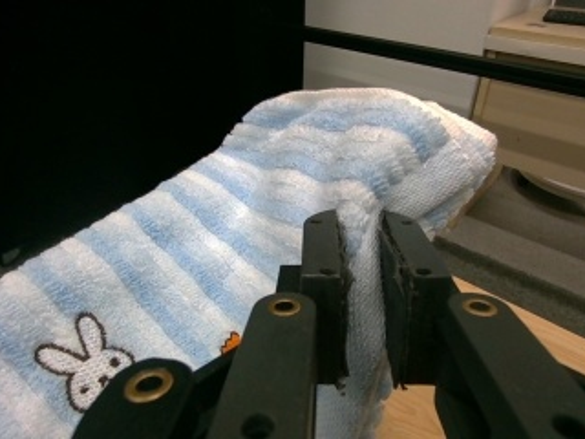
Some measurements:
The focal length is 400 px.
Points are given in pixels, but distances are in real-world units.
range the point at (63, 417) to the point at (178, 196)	88 mm
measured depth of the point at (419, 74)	1280 mm
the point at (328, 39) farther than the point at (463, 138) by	1044 mm
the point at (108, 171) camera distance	1423 mm
